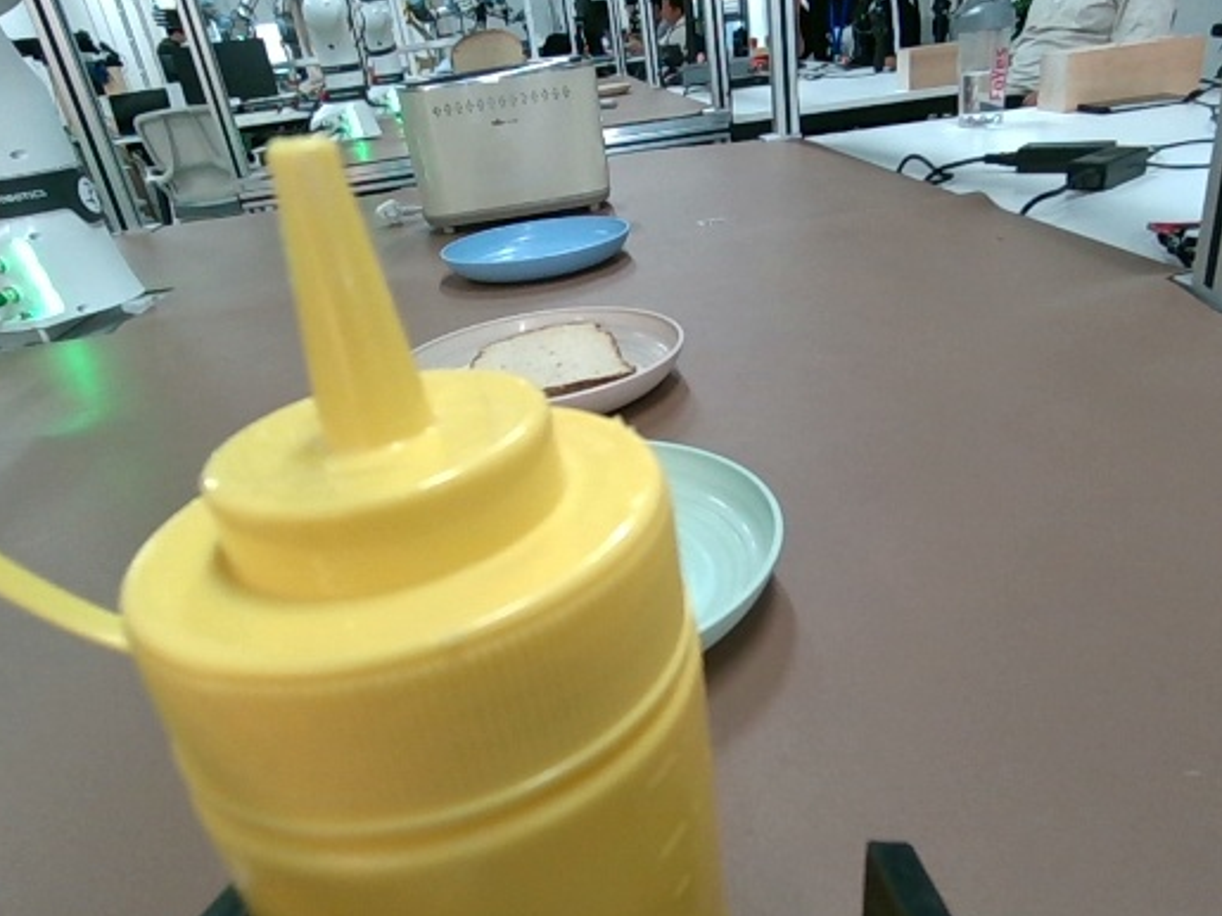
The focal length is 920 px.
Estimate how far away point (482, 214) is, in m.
1.164
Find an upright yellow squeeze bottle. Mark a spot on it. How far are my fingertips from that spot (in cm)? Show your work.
Where the fingertips would meet: pixel (602, 860), depth ≈ 16.4 cm
Upright yellow squeeze bottle: pixel (456, 736), depth ≈ 7.9 cm
Ahead = object depth − fingertip depth = 7.9 − 16.4 = -8.5 cm
Right of the fingertips ≈ -0.7 cm
Down from the fingertips ≈ -4.2 cm
Straight-line distance = √(ahead² + right² + down²) = √((-8.5)² + (-0.7)² + (-4.2)²) = 9.5 cm
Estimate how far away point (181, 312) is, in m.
0.970
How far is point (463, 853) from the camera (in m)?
0.084
